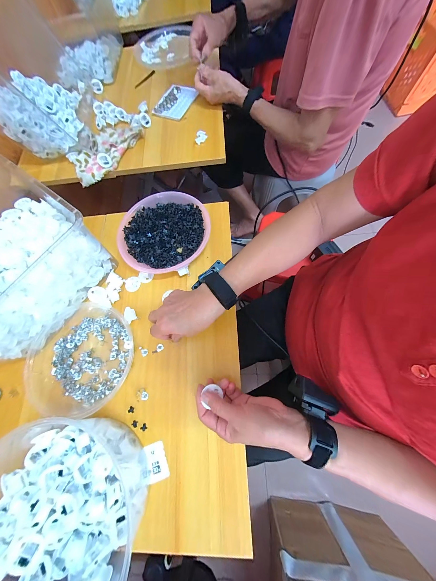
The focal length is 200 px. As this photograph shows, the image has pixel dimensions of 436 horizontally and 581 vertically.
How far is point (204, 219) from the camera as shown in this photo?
1.344 ft

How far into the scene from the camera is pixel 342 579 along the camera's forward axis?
427 mm

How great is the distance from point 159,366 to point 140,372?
0.04 metres

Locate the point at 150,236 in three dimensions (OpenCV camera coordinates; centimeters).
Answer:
(-14.6, -11.8, 42.8)

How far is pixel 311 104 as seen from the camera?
425 millimetres

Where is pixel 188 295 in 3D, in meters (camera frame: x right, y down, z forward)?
(-0.044, 0.007, 0.298)

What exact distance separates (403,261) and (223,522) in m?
0.41

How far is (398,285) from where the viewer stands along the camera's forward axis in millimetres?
204

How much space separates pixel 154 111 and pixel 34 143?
322 millimetres

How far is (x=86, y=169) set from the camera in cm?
52.4

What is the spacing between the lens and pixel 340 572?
43.8 cm

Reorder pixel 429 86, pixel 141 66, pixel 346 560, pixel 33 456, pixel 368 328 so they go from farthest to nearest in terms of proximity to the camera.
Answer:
pixel 429 86, pixel 141 66, pixel 346 560, pixel 33 456, pixel 368 328

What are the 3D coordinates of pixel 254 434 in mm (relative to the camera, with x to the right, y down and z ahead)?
(45, 177, 242)

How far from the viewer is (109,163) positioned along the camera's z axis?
514 mm

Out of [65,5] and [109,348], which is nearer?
[109,348]

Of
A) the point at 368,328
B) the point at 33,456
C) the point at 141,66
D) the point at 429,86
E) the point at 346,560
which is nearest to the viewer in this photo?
the point at 368,328

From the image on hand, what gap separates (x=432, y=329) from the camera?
0.588ft

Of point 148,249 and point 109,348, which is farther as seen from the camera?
point 148,249

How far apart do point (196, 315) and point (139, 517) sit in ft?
0.95

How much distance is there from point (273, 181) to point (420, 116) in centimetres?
63.6

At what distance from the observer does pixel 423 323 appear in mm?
186

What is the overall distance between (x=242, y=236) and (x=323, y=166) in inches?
15.97

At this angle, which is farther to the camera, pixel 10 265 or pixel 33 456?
pixel 10 265
